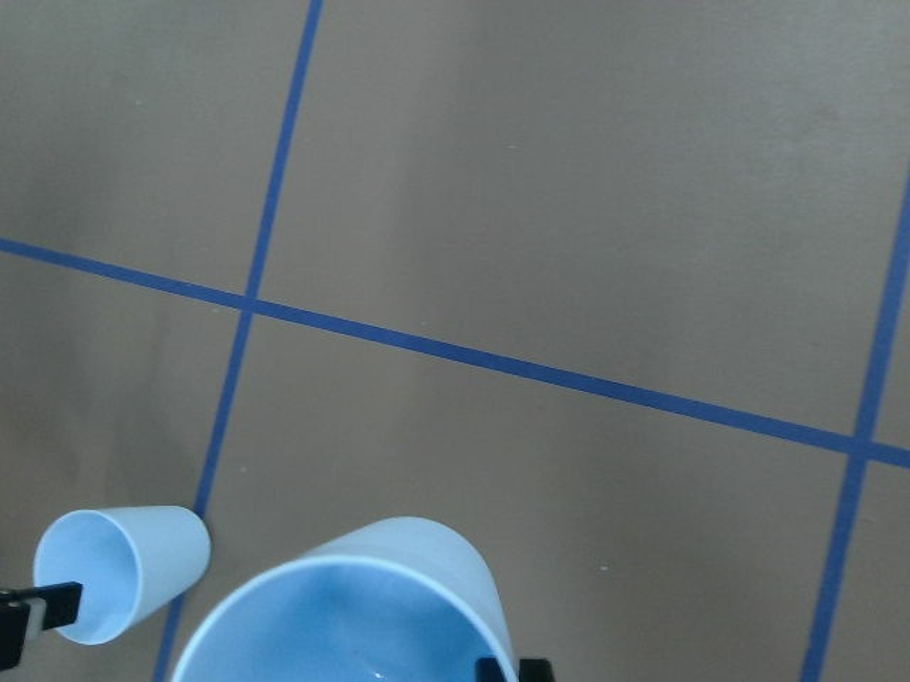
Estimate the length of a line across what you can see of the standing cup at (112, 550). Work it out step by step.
Physical size ≈ 7.4 cm
Edge pixels: (86, 510), (153, 612)
Size in pixels = √((153 − 86)² + (612 − 510)²) = 122 px
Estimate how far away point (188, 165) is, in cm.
48.7
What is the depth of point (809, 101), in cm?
38.4
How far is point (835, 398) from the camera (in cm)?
36.9
